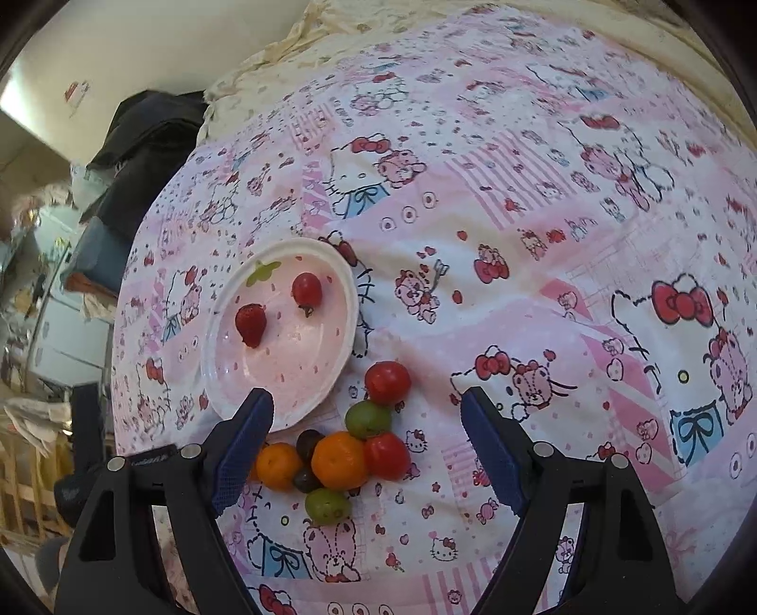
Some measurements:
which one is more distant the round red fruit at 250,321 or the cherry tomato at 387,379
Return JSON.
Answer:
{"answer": "round red fruit"}
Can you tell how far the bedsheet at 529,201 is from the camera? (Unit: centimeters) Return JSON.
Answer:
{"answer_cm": 19.0}
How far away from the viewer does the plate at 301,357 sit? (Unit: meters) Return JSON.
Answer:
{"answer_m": 0.269}
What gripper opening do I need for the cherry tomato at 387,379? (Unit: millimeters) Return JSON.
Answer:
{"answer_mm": 32}
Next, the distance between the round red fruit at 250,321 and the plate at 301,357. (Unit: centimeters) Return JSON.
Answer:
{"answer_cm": 6.8}
